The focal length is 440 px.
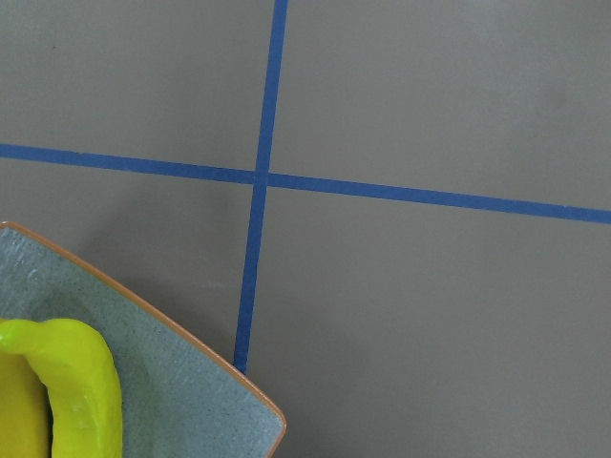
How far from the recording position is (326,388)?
323 millimetres

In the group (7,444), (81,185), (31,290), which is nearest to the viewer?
(7,444)

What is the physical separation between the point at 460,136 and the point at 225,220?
19.0cm

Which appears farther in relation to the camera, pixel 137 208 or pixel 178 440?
pixel 137 208

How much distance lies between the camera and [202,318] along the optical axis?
0.323 meters

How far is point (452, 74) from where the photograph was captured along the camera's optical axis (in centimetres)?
34.4

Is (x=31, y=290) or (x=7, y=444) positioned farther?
(x=31, y=290)

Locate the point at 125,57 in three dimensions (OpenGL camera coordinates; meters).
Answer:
(-0.136, 0.131, -0.335)

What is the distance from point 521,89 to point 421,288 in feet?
0.574

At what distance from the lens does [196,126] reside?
0.333 m

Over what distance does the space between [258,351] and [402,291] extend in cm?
11.5

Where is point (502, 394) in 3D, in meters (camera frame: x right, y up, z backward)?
(0.146, -0.121, -0.328)

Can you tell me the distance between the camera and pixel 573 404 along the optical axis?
0.329 meters

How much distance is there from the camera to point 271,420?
0.841 ft

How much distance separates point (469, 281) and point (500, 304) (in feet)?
0.097

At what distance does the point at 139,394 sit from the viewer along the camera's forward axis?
0.904 feet

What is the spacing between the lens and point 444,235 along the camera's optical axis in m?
0.335

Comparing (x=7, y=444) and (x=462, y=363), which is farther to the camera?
(x=462, y=363)

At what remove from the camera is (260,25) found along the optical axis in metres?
0.341

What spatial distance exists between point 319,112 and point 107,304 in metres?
0.201

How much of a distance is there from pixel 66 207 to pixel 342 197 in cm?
20.3

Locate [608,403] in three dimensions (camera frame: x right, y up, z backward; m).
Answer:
(0.227, -0.129, -0.330)

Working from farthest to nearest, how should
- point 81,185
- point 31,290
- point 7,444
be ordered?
point 81,185 → point 31,290 → point 7,444
